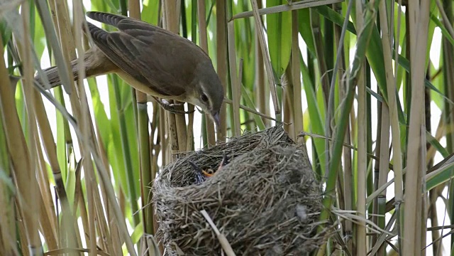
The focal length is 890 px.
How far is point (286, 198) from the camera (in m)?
0.529
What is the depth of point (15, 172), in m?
0.473
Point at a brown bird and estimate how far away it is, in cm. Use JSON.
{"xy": [150, 62], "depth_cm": 70.4}
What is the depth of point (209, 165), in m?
0.632
